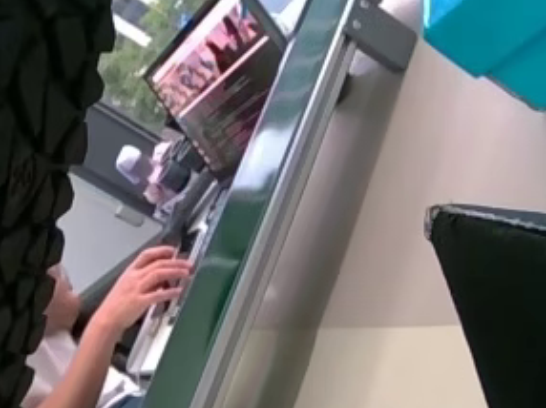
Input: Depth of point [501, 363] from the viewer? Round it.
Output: 4 inches.
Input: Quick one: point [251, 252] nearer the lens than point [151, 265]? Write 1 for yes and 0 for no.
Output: 1
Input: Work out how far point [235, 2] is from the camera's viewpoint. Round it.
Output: 36 inches.
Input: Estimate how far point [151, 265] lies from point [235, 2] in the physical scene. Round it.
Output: 13 inches.
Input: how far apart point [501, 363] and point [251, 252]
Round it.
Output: 18 inches.
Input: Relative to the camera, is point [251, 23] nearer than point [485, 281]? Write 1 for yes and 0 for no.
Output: 0
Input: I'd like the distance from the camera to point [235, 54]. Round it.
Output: 37 inches.
